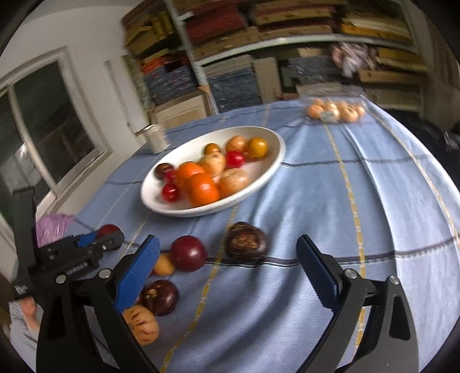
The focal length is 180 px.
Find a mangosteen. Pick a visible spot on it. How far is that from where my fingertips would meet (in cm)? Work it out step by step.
Where the fingertips would meet: at (228, 237), depth: about 12.9 cm
Mangosteen: at (247, 242), depth: about 16.5 cm
Ahead = object depth - fingertip depth = 16.5 - 12.9 = 3.6 cm
Right of the fingertips: about 1.9 cm
Down from the fingertips: about 1.6 cm
Straight-line distance = sqrt(ahead^2 + right^2 + down^2) = sqrt(3.6^2 + 1.9^2 + 1.6^2) = 4.4 cm
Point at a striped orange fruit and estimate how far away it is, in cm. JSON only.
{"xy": [142, 327], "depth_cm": 10.8}
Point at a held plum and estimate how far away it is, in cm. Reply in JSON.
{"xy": [108, 229], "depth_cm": 19.4}
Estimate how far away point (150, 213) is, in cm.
29.0
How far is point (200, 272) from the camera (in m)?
0.18
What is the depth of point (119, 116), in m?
1.26
